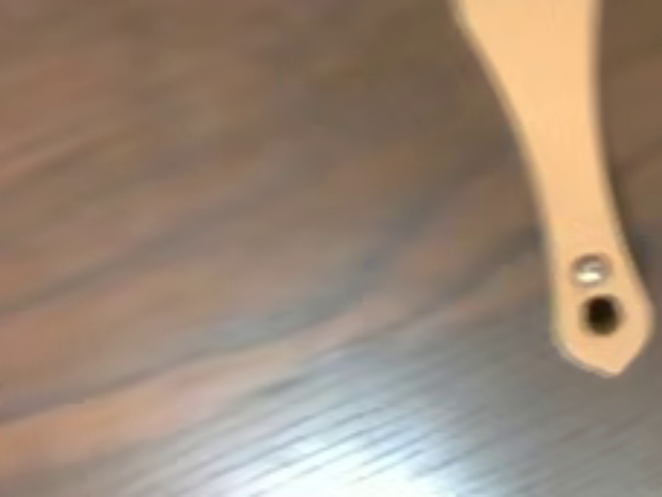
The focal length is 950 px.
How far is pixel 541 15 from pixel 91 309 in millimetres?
139

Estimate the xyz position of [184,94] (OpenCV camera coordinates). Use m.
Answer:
(-0.035, -0.038, 0.250)

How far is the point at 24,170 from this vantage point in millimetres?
260

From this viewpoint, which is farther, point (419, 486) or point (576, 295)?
point (419, 486)

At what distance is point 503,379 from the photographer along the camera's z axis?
0.256m

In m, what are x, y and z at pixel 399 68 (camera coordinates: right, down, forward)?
(0.018, -0.046, 0.242)

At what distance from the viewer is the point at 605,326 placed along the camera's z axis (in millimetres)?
237

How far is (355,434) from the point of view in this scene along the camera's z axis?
0.870 ft

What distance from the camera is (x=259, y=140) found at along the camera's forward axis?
9.86 inches

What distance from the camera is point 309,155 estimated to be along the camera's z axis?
25.0 cm

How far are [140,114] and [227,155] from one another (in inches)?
0.91

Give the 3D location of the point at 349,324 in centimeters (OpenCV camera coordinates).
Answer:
(0.6, 2.0, 25.8)

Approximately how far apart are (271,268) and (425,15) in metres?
0.077

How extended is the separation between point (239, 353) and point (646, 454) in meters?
0.117

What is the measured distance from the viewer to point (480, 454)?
26.2 cm

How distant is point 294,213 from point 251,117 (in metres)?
0.026

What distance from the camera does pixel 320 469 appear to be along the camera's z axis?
10.57 inches

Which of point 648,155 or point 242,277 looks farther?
point 242,277

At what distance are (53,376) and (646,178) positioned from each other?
6.54 inches

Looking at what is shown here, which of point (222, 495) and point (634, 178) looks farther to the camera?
point (222, 495)

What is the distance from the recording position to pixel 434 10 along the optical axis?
0.238 metres
